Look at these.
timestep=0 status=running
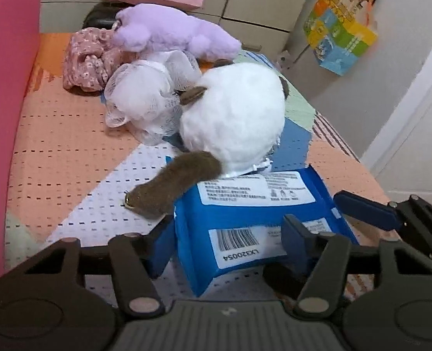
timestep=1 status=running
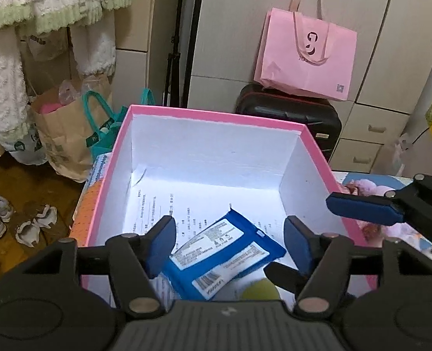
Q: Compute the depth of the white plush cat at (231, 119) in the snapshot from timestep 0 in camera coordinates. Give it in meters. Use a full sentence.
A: The z-distance from the camera to the white plush cat at (231, 119) in the snapshot from timestep 0 is 0.172 metres.
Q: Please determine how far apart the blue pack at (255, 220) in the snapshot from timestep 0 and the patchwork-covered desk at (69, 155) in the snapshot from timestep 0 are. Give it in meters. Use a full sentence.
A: The direct distance between the blue pack at (255, 220) in the snapshot from timestep 0 and the patchwork-covered desk at (69, 155) in the snapshot from timestep 0 works out to 0.130 metres.
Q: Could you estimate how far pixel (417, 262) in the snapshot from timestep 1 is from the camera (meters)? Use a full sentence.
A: The photo places pixel (417, 262) in the snapshot from timestep 1 at a depth of 0.073 metres.
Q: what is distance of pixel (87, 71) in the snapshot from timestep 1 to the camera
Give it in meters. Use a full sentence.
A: Seen from the camera, pixel (87, 71) in the snapshot from timestep 1 lies at a depth of 0.966 metres.
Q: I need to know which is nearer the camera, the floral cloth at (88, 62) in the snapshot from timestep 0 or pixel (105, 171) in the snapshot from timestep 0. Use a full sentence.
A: Of the floral cloth at (88, 62) in the snapshot from timestep 0 and pixel (105, 171) in the snapshot from timestep 0, the shallower in depth is pixel (105, 171) in the snapshot from timestep 0.
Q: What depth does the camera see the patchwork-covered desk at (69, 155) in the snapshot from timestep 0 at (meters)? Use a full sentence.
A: Relative to the camera, the patchwork-covered desk at (69, 155) in the snapshot from timestep 0 sits at a depth of 0.179 metres.
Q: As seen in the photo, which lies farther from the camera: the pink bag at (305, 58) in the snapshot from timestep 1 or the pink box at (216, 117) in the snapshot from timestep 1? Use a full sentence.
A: Of the pink bag at (305, 58) in the snapshot from timestep 1 and the pink box at (216, 117) in the snapshot from timestep 1, the more remote from the camera is the pink bag.
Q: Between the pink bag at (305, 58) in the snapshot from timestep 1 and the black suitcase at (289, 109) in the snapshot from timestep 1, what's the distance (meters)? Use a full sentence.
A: As the crow flies, the pink bag at (305, 58) in the snapshot from timestep 1 to the black suitcase at (289, 109) in the snapshot from timestep 1 is 0.175 metres.
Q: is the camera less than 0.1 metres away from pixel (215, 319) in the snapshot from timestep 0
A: yes
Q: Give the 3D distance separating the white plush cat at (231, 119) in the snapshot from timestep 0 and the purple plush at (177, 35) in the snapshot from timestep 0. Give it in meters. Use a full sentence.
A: The real-world distance between the white plush cat at (231, 119) in the snapshot from timestep 0 and the purple plush at (177, 35) in the snapshot from timestep 0 is approximately 0.083 metres.
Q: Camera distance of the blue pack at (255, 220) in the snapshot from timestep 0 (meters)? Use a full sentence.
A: The distance from the camera to the blue pack at (255, 220) in the snapshot from timestep 0 is 0.160 metres.
